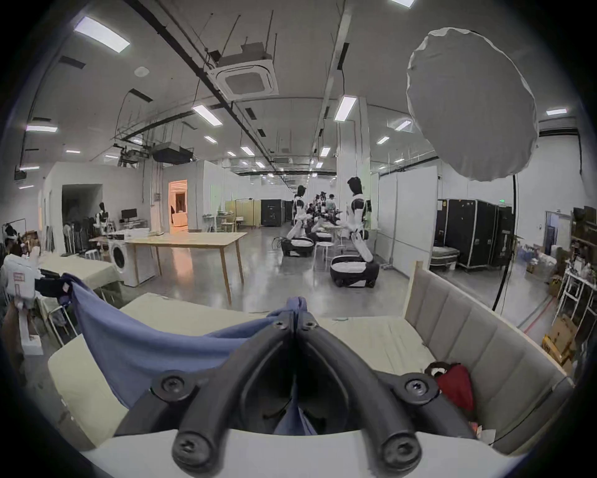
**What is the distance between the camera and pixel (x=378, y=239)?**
roughly 363.0 cm

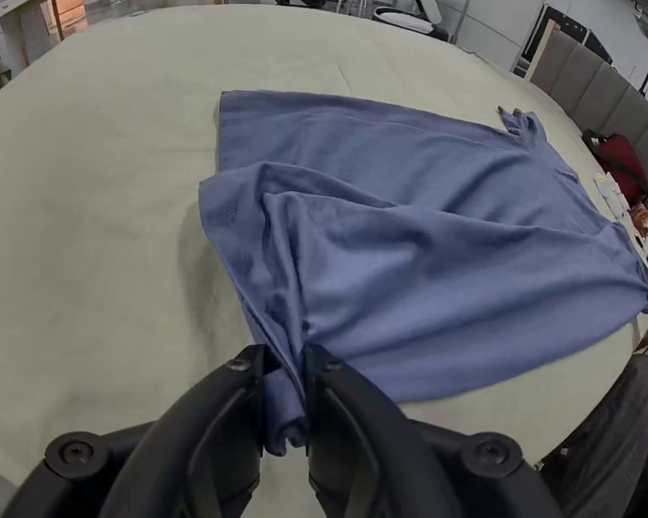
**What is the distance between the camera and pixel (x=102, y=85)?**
roughly 24.3 cm

